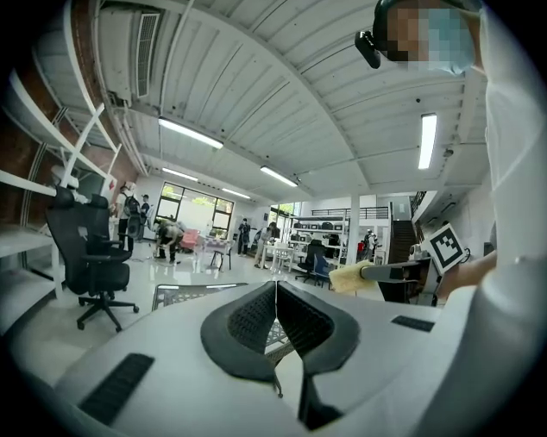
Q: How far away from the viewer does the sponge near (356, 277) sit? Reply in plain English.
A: The z-distance from the camera to the sponge near (356, 277) is 0.2 metres.
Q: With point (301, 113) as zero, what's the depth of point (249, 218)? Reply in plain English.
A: Depth-wise, point (249, 218) exceeds point (301, 113) by 3.9 metres.
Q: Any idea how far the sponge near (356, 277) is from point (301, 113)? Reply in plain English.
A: The direct distance between the sponge near (356, 277) and point (301, 113) works out to 2.2 metres.
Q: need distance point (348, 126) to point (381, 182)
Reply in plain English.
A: The estimated distance from point (381, 182) to point (348, 126) is 2.2 metres.
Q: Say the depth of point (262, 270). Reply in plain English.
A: Along the camera's viewing axis, point (262, 270) is 3.7 metres out.
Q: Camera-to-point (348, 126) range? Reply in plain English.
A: The depth at point (348, 126) is 1.6 metres.
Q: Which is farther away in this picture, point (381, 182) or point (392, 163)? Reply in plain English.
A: Of point (381, 182) and point (392, 163), the camera is farther from point (381, 182).
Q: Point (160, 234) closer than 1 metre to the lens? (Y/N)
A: N
